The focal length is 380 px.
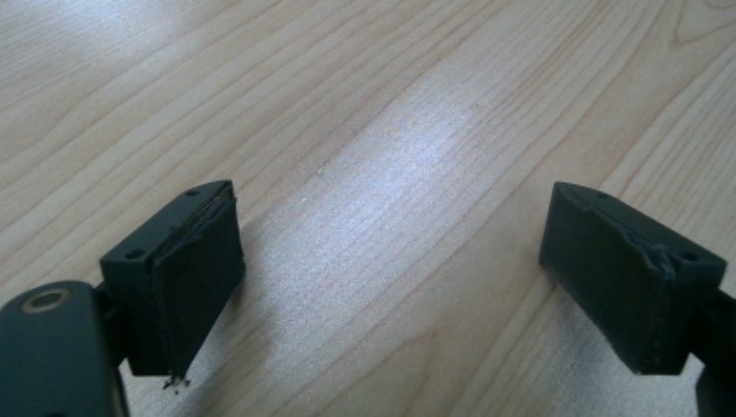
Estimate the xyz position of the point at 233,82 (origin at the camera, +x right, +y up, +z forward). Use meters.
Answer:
(-0.046, 0.043, 0.128)

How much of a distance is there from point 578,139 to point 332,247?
8.6 cm

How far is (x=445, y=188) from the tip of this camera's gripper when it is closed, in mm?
16

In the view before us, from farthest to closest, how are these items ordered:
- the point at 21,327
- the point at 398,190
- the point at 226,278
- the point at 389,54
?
the point at 389,54 → the point at 398,190 → the point at 226,278 → the point at 21,327

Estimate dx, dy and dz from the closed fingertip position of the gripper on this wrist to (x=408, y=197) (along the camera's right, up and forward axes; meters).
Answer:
(0.002, 0.005, 0.001)

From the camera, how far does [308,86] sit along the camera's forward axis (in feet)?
0.420

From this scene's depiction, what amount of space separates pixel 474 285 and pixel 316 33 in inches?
4.08

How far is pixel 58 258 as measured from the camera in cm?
10.3

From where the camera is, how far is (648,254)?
0.061m

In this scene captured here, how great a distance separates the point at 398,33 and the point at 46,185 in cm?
12.5

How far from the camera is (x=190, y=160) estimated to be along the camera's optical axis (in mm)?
116

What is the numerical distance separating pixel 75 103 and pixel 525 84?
5.96 inches

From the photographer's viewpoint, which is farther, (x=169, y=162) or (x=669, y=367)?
(x=169, y=162)

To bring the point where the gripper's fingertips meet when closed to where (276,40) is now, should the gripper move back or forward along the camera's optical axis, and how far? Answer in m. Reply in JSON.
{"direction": "forward", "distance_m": 0.024}

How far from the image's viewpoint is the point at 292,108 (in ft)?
0.407

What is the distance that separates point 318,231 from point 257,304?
0.025m

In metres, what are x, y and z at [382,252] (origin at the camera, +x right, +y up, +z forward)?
(0.004, -0.012, 0.105)

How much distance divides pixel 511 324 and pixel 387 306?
0.106 feet

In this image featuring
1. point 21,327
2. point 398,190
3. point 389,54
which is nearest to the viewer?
point 21,327

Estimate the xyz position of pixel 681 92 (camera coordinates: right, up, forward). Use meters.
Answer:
(0.108, 0.040, 0.129)

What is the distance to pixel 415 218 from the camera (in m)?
0.110

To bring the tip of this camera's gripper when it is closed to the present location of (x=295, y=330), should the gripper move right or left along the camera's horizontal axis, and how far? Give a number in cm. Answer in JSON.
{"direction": "left", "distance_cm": 2.8}

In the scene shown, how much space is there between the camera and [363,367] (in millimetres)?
93

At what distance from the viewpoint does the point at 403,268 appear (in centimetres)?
10.4

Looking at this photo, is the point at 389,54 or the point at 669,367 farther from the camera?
the point at 389,54

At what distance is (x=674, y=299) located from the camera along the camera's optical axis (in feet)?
0.188

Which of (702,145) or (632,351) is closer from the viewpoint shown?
(632,351)
